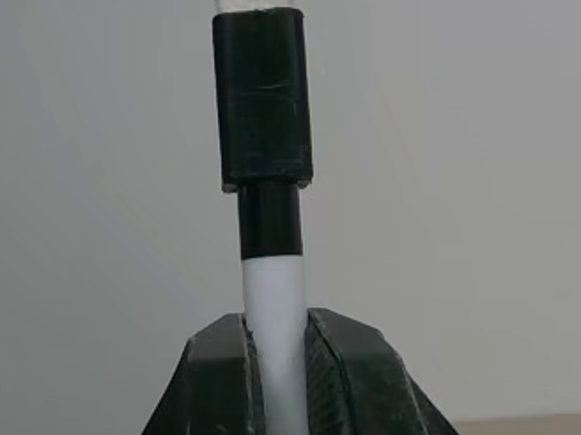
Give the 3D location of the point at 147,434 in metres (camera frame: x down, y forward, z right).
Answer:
(0.022, 0.068, -0.014)

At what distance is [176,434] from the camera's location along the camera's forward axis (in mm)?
66

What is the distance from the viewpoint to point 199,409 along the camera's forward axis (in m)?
0.07

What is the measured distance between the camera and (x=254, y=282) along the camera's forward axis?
0.319ft

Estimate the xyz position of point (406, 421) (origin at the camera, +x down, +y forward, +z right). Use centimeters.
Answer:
(2.0, 6.8, 1.1)

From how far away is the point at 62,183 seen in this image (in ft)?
2.41

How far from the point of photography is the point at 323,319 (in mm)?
92

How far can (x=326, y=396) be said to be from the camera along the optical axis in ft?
0.25

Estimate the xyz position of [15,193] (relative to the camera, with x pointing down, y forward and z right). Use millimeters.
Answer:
(-27, 747, -302)

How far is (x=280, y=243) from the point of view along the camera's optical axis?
97mm

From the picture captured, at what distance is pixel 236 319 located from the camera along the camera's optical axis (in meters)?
0.10

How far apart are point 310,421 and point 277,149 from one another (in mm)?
37

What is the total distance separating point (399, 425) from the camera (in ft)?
0.22

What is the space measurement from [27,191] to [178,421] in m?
0.73
